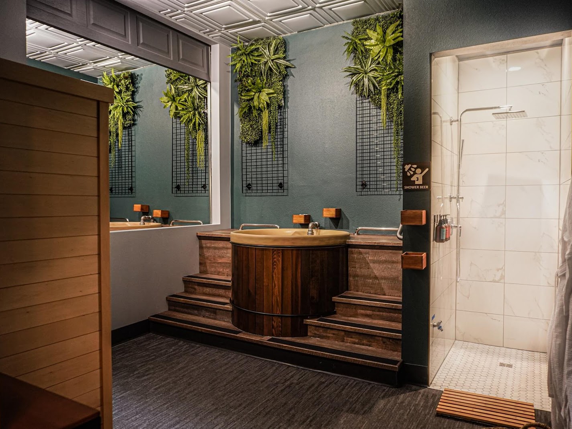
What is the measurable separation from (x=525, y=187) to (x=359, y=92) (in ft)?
5.77

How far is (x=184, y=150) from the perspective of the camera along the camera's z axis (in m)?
4.99

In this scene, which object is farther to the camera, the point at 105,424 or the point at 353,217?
the point at 353,217

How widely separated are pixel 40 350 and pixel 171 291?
266cm

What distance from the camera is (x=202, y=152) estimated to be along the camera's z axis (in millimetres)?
4882

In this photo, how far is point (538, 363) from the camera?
3.28m

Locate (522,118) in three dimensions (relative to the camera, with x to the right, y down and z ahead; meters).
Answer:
(1.93, -0.78, 3.46)

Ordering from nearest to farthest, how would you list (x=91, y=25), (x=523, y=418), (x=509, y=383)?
(x=523, y=418) → (x=509, y=383) → (x=91, y=25)

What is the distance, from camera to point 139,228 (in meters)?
4.18

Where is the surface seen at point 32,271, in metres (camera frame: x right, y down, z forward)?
(-0.96, 0.22, 1.61)

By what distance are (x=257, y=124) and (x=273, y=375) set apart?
110 inches

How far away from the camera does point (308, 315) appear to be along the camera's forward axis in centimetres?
339

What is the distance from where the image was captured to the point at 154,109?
4976mm

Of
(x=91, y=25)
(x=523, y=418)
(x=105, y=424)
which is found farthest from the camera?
(x=91, y=25)

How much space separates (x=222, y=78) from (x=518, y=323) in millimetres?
3882

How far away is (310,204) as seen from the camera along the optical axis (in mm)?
4565

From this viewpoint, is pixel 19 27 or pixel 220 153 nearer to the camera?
pixel 19 27

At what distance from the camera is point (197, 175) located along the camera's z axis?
195 inches

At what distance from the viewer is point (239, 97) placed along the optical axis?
494 centimetres

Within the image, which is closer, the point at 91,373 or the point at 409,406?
the point at 91,373

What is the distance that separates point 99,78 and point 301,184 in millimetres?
2362

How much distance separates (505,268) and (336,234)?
147 centimetres

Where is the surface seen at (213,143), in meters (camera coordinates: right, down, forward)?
(-0.84, -0.81, 4.90)
